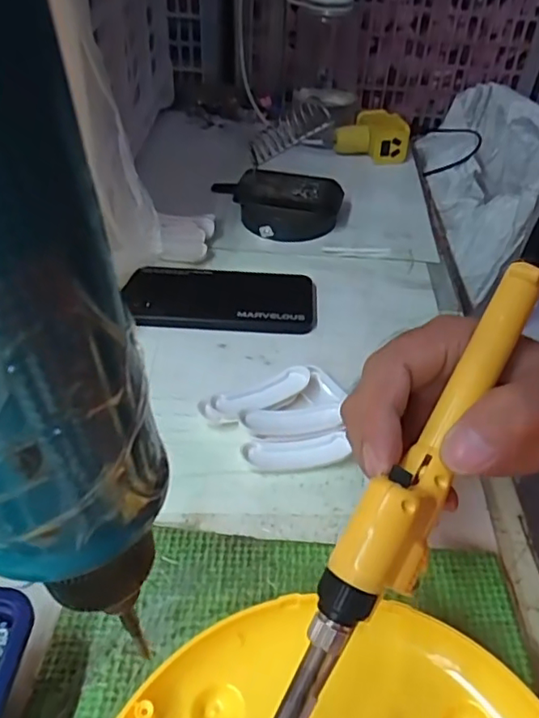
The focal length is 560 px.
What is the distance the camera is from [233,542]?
11.65 inches

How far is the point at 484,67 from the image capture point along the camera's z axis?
1477 millimetres

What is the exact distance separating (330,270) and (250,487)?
0.253 meters

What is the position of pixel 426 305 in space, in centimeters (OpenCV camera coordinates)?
(13.8, -4.7, 48.4)

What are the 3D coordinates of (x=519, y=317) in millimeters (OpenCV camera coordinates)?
(99, -16, 217)

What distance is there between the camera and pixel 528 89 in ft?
4.973

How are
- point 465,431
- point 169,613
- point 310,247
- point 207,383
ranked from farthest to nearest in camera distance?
point 310,247
point 207,383
point 169,613
point 465,431

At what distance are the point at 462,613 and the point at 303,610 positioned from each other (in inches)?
3.29

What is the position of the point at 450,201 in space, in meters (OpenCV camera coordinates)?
(0.250, -0.217, 0.765)

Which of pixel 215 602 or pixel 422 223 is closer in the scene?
pixel 215 602

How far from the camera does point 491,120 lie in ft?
2.686

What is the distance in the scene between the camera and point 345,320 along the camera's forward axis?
18.24 inches

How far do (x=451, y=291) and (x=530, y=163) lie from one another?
0.454 metres

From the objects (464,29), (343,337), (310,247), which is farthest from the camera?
(464,29)

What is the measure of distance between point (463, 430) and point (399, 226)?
0.435 m

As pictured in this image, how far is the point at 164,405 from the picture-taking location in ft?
1.276

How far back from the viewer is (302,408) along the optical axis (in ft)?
1.232

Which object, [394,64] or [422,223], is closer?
[422,223]

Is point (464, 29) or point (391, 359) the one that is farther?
point (464, 29)

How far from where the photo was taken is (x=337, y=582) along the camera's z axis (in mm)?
180

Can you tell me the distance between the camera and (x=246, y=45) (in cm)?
145.9

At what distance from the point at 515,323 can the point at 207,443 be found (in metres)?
0.212

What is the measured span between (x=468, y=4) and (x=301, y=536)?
1.457 m
